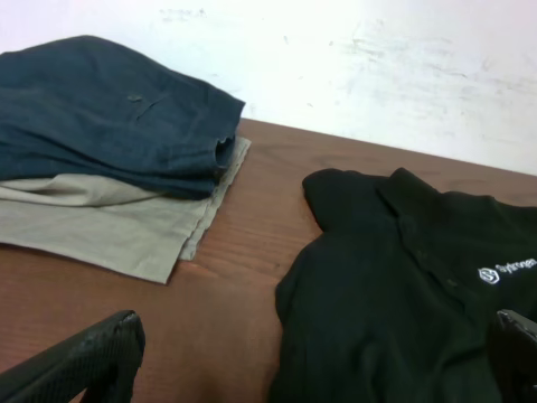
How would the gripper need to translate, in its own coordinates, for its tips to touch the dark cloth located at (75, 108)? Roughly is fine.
Left: 22 centimeters; up: 0 centimeters; forward: 26 centimeters
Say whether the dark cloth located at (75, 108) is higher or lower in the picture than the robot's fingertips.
Higher
